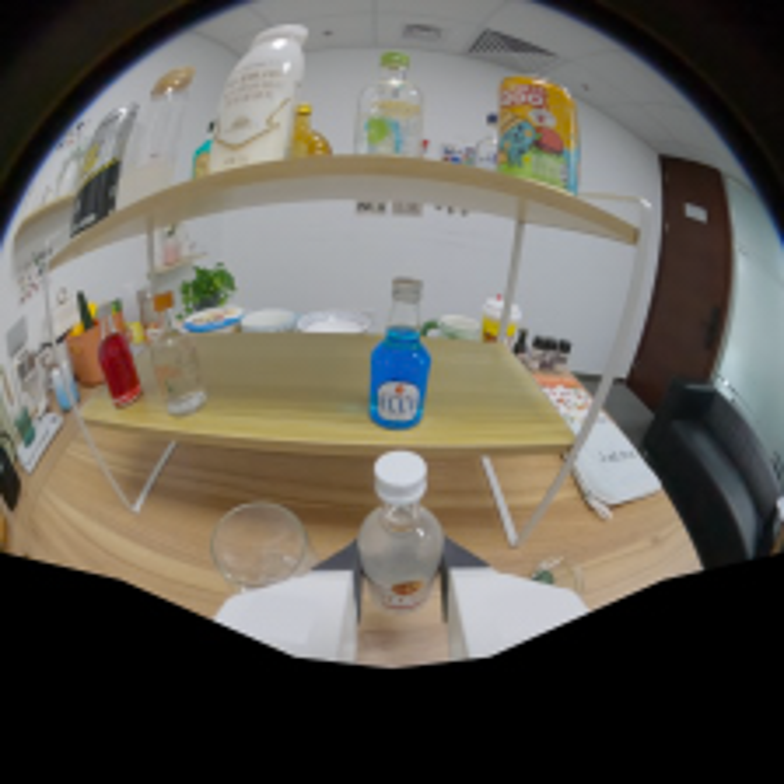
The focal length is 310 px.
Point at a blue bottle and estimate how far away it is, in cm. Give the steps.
Position in the image: (400, 376)
Opposite edges: (372, 351), (428, 355)
Apparent span = sqrt((428 - 372)^2 + (355 - 351)^2) = 56 px
Physical span ≈ 3.5 cm
Depth = focal length * physical span / apparent span = 310 * 3.5 / 56 = 19.4 cm
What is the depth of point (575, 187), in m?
0.124
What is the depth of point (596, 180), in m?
1.424
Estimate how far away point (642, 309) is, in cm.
197.3
